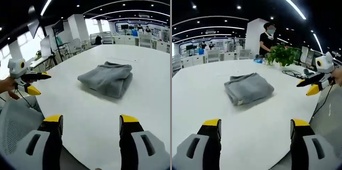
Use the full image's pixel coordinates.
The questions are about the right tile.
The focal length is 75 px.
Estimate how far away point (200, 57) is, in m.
1.858
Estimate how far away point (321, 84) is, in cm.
19.8
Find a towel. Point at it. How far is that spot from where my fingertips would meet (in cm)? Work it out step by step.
Where the fingertips would meet: at (258, 114), depth ≈ 12.4 cm
Towel: at (248, 91), depth ≈ 28.6 cm
Ahead = object depth − fingertip depth = 28.6 − 12.4 = 16.2 cm
Right of the fingertips ≈ -3.9 cm
Down from the fingertips ≈ -2.9 cm
Total distance = √(ahead² + right² + down²) = √(16.2² + (-3.9)² + (-2.9)²) = 16.9 cm
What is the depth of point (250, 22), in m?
3.141
